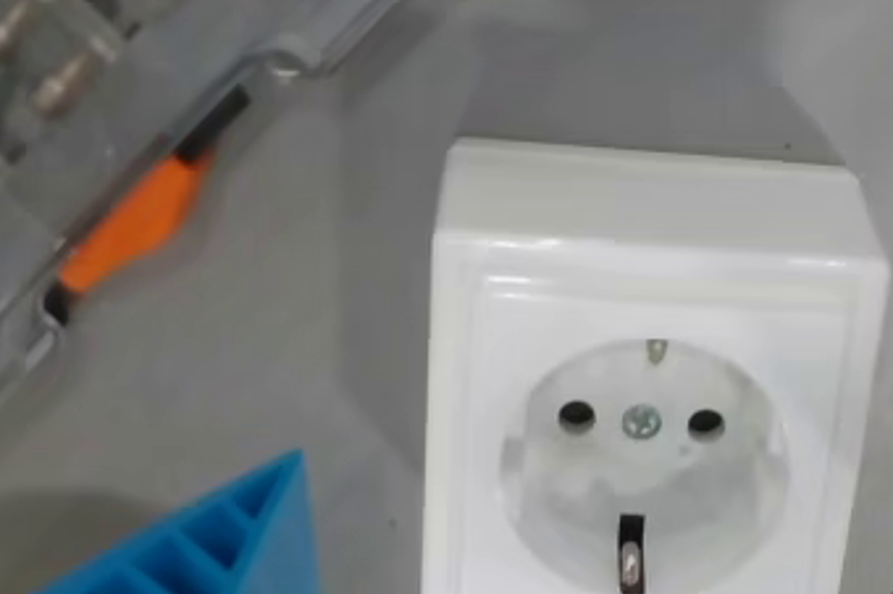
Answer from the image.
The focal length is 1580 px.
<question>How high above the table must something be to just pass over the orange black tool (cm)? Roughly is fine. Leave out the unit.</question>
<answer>2</answer>
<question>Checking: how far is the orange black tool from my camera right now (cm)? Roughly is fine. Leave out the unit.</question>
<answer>23</answer>
